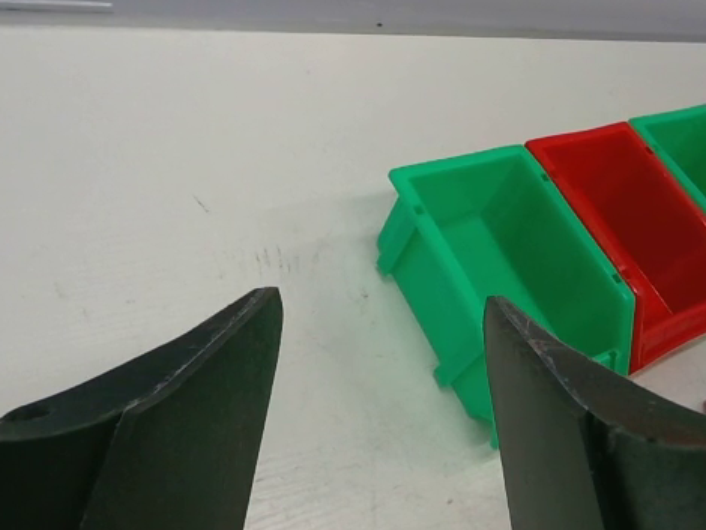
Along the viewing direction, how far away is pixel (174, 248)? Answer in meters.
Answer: Approximately 0.406 m.
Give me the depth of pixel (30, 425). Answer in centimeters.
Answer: Pixel (30, 425) sits about 7.0 cm away.
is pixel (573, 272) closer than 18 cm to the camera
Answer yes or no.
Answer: no
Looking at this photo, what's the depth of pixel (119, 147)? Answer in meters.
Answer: About 0.437 m from the camera.
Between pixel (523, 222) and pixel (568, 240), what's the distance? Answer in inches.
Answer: About 1.8 in, straight-line.
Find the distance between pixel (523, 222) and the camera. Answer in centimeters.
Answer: Approximately 44.2 cm.
